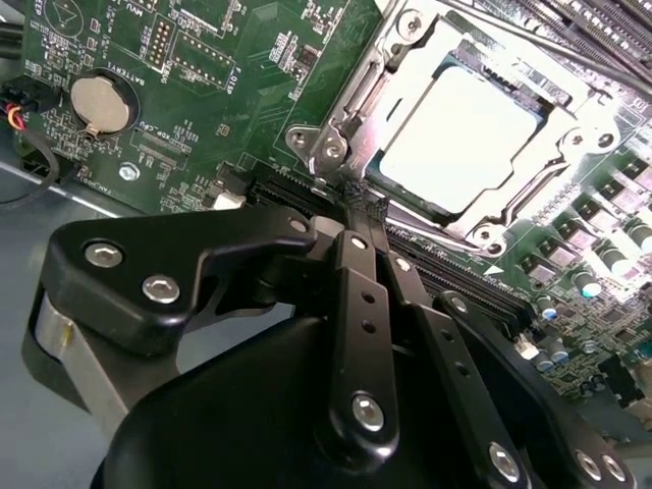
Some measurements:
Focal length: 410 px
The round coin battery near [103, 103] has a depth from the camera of 0.138 m.
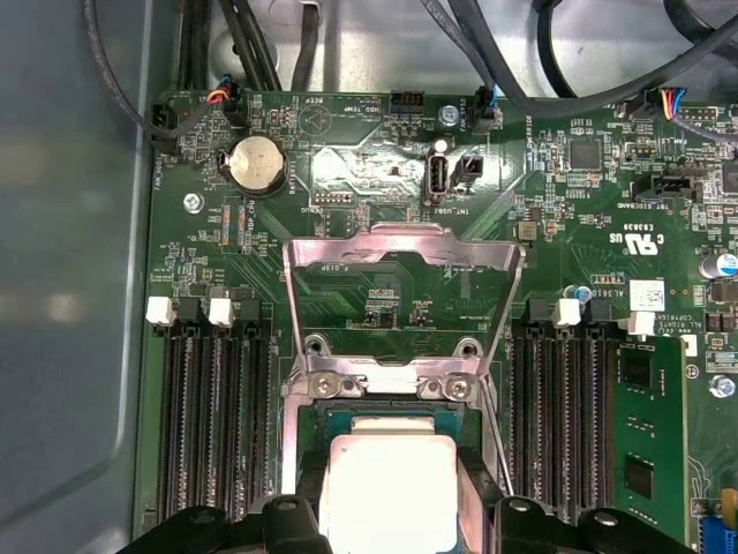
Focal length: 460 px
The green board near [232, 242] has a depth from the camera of 0.168 m.
